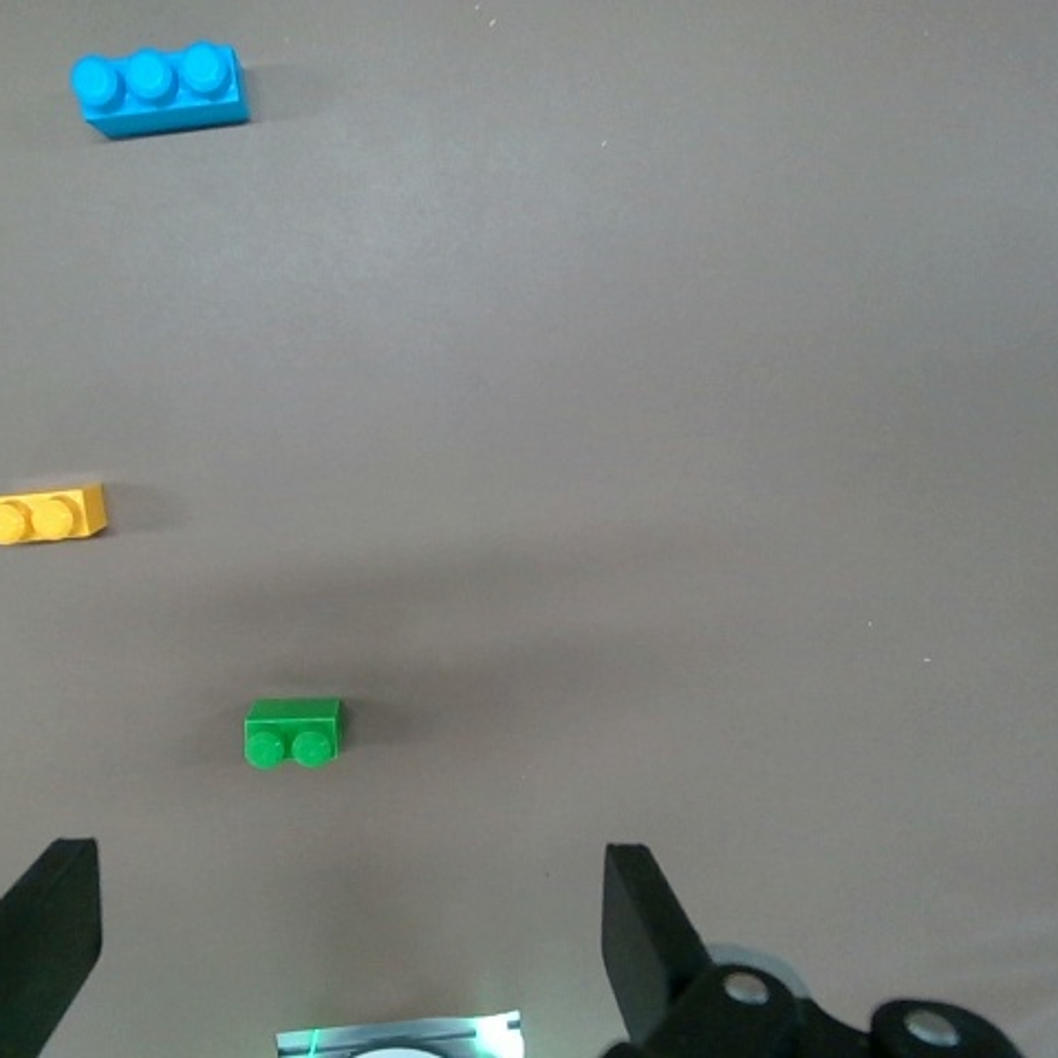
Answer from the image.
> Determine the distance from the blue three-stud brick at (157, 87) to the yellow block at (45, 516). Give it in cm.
26.6
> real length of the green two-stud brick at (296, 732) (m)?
0.066
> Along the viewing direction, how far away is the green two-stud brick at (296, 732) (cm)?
57.6
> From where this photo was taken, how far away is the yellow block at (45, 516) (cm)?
53.5
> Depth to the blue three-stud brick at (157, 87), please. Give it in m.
0.494
